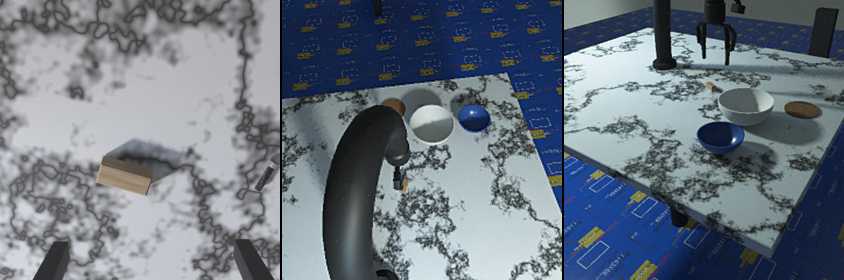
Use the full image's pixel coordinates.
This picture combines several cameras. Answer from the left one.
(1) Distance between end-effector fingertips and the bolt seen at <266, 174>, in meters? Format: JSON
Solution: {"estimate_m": 0.130}
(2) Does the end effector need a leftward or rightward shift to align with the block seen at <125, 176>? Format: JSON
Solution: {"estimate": "left"}
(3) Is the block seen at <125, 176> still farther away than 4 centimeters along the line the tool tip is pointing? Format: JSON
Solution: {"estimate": true}
